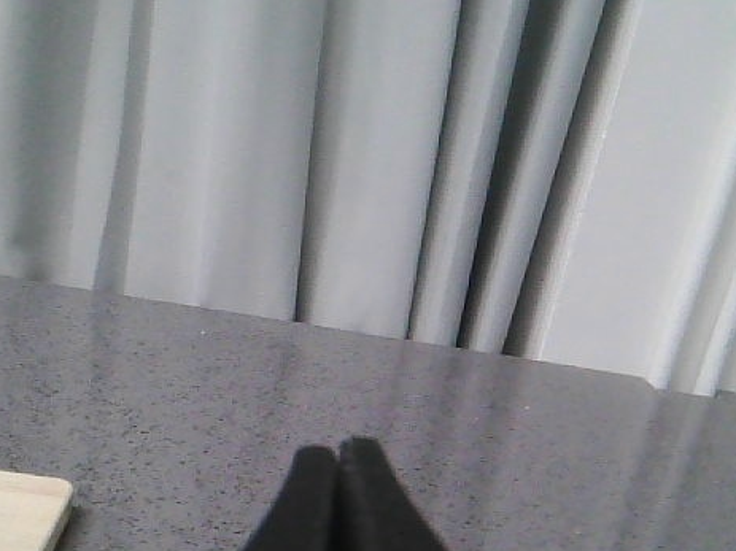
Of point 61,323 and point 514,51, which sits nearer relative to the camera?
point 61,323

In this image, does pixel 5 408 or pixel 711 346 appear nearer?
pixel 5 408

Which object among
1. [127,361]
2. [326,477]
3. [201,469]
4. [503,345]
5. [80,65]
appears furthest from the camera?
[503,345]

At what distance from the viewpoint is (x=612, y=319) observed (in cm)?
76.5

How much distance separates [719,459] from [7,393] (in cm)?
52.8

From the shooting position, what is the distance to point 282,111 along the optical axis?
2.231 ft

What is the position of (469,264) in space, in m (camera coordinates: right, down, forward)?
(0.097, -0.011, 0.746)

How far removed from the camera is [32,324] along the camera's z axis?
60.7 centimetres

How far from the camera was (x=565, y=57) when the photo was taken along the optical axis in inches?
27.50

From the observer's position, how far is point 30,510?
357 millimetres

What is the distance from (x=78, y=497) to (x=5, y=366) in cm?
16.9

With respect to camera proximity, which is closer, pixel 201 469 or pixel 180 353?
pixel 201 469

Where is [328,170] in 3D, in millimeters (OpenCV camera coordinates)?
(-37, -97, 721)

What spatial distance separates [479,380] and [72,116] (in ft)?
1.408

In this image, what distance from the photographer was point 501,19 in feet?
2.211

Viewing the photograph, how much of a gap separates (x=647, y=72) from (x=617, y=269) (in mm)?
181

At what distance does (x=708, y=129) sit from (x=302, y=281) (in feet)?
1.300

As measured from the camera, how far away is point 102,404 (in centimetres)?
50.6

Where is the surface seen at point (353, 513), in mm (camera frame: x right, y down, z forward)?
(-2, 28, 91)

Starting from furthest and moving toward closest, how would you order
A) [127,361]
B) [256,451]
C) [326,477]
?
[127,361] → [256,451] → [326,477]

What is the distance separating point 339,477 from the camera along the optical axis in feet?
0.329

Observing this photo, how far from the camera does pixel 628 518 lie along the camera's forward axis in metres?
0.504

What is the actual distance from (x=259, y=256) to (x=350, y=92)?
0.169 meters
